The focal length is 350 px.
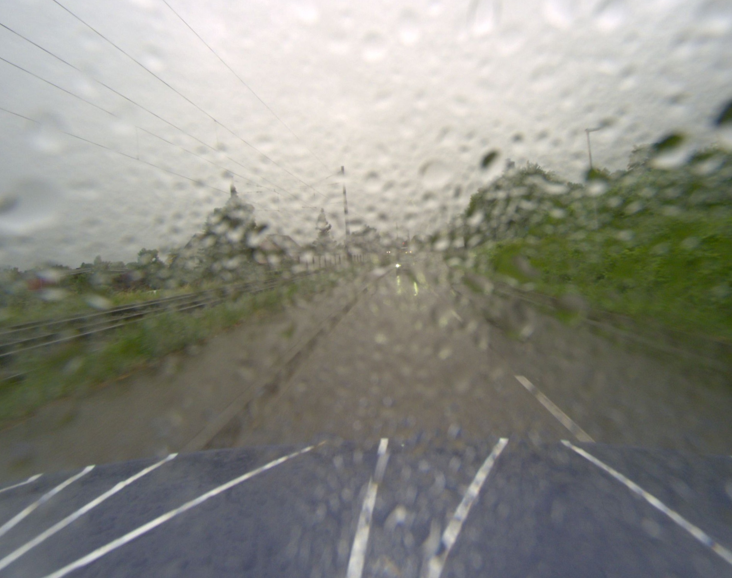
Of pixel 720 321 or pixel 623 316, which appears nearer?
pixel 720 321

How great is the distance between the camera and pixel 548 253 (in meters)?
14.7

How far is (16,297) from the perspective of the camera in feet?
105

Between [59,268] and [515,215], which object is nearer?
[515,215]

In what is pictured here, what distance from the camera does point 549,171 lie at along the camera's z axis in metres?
44.6

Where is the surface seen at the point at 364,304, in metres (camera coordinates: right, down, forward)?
(-0.02, 0.51, 12.56)

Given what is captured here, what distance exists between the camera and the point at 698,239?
8023 mm

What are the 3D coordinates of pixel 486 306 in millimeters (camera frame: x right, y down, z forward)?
(3834, 542, 11027)

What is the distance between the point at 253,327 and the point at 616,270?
954 centimetres

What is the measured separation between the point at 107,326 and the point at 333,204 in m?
19.0

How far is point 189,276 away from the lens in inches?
1675

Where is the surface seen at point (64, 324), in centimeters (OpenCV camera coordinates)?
(-1011, 114, 1259)

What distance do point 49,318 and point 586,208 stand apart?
95.0ft

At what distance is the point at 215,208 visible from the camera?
32.2m

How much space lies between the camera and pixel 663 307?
21.2ft

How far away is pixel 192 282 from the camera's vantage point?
43.3 meters

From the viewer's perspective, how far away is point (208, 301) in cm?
1713

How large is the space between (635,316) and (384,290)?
450 inches

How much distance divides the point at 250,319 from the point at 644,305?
9.01 metres

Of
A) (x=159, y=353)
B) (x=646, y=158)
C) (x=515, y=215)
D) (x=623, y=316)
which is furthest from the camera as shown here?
(x=646, y=158)

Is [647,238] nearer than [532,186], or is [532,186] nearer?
[647,238]

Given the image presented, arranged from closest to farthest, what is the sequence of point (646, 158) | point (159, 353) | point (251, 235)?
point (159, 353)
point (251, 235)
point (646, 158)

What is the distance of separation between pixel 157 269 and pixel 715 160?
1935 inches
